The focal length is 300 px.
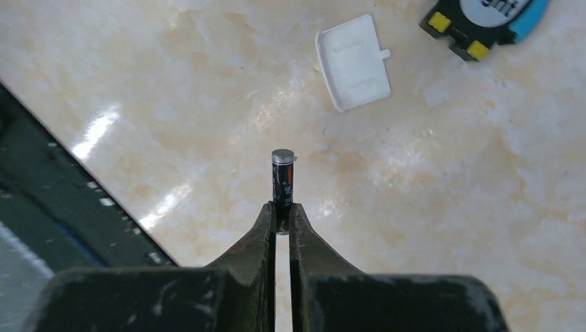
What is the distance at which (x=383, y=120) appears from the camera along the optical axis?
0.191m

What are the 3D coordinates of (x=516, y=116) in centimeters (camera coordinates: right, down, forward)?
(13.3, -3.1, 17.6)

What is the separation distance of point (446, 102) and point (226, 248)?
0.643 feet

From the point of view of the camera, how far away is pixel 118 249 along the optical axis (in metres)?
0.269

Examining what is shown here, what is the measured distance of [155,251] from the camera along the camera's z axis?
26.4 centimetres

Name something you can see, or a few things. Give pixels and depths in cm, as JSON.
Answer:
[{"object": "blue toy", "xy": [484, 21], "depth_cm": 14.7}, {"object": "white battery cover", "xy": [352, 62], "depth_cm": 18.1}]

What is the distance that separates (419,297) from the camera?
0.032 metres

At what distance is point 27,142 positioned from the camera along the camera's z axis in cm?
24.8

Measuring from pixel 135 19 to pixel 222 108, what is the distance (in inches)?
3.22

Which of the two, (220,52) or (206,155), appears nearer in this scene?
(220,52)

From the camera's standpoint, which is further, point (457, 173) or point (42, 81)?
point (42, 81)

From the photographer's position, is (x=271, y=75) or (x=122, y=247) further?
(x=122, y=247)

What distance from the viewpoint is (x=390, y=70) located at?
0.180m

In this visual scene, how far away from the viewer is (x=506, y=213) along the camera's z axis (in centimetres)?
19.6

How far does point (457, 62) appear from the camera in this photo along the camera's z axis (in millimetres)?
172

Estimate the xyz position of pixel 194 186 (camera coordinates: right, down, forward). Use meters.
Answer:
(-0.078, 0.014, 0.235)

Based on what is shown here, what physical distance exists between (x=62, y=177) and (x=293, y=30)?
23.0cm

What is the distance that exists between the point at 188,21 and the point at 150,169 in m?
0.115
